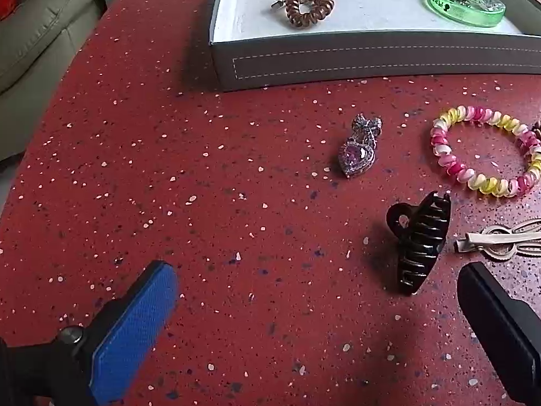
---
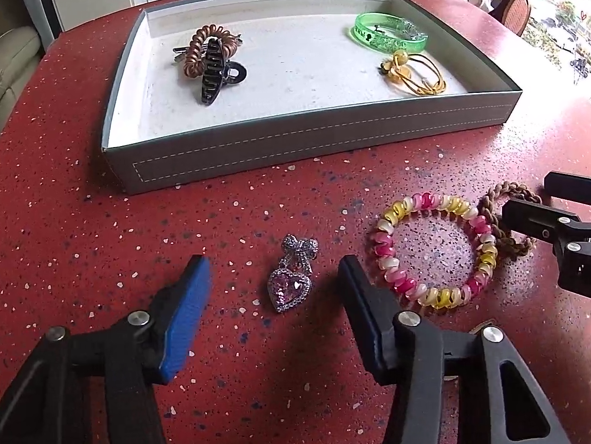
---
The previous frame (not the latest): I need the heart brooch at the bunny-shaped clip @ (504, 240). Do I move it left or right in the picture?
Right.
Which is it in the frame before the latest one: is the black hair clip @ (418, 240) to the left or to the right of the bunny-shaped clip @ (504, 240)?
Left.
